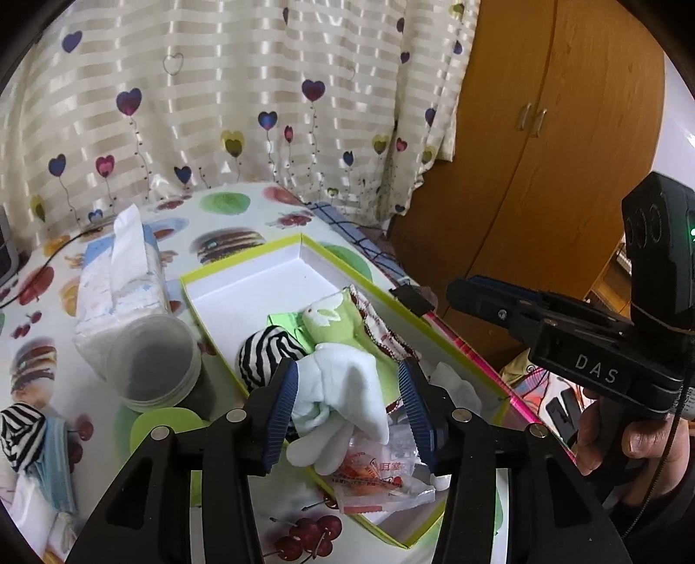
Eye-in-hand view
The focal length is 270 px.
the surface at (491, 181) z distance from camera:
71.2 centimetres
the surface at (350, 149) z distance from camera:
71.7 centimetres
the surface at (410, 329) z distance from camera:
24.0 centimetres
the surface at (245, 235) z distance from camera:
34.2 centimetres
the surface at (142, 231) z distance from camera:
17.2 centimetres
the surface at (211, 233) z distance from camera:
33.5 centimetres
